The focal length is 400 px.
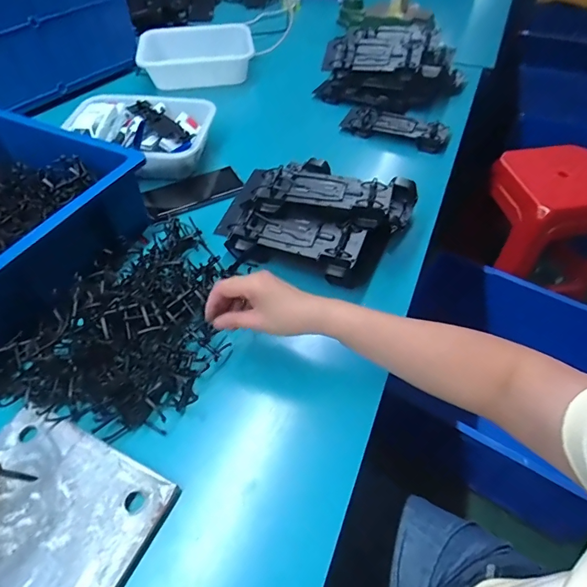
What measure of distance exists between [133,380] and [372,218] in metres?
0.33

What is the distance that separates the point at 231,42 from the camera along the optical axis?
2.847ft

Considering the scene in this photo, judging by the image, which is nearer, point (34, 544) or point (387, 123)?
point (34, 544)

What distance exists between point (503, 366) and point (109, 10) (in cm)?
93.3

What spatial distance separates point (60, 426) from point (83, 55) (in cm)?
74.5

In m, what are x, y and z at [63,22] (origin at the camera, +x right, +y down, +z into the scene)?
(-0.427, -0.504, 0.748)

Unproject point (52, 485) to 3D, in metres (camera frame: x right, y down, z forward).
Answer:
(-0.221, 0.176, 0.370)

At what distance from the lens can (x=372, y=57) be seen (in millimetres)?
769

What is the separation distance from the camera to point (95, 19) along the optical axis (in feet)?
2.56

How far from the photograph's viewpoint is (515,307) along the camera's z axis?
3.542ft

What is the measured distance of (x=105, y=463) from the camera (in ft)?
1.25

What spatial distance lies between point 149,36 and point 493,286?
1034 millimetres

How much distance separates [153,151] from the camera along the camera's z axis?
2.072ft

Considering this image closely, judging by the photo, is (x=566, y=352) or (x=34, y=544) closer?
(x=34, y=544)

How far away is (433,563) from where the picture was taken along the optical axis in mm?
464

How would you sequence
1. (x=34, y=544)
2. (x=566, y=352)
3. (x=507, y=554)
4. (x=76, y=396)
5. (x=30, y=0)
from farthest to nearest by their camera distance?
(x=566, y=352) → (x=30, y=0) → (x=507, y=554) → (x=76, y=396) → (x=34, y=544)

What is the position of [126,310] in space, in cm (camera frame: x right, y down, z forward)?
(-17.2, 1.8, 41.4)

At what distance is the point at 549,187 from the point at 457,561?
101.9 cm

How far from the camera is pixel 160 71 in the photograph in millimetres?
833

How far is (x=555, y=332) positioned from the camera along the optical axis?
104.9 centimetres

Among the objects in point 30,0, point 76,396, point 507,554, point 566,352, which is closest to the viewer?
point 76,396

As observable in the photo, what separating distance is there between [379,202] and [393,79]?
16.50 inches

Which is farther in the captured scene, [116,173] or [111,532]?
[116,173]
